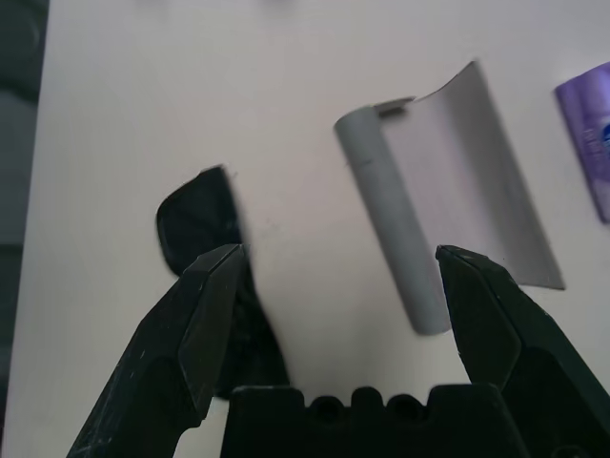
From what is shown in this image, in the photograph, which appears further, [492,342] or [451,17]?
[451,17]

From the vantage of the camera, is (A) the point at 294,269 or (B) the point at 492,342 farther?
(A) the point at 294,269

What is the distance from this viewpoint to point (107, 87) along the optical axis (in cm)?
21.1

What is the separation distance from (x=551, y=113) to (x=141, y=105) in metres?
0.296

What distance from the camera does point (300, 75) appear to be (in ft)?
0.793

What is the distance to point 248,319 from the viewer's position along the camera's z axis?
0.219 metres

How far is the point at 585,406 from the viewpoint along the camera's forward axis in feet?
0.209

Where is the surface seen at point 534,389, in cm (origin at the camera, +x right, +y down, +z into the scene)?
(4.7, 3.3, 7.6)

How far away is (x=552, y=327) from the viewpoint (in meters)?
0.080

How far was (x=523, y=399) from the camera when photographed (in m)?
0.079

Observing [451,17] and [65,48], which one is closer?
[65,48]

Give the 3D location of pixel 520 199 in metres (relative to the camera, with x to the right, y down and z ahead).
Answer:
(0.147, -0.019, 0.252)

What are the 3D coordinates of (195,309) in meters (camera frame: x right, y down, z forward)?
(-0.025, 0.019, 0.087)

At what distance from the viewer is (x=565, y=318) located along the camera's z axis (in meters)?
0.275

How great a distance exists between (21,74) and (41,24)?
3.1 cm

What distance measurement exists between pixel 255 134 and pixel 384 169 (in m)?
0.086

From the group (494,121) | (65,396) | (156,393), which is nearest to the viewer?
(156,393)

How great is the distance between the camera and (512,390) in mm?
82

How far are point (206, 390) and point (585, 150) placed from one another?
33.2 cm

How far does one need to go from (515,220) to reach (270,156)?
175 millimetres

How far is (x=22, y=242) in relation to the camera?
0.191 metres

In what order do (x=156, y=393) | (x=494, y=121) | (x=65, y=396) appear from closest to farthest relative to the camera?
(x=156, y=393)
(x=65, y=396)
(x=494, y=121)

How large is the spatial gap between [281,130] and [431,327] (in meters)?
0.160
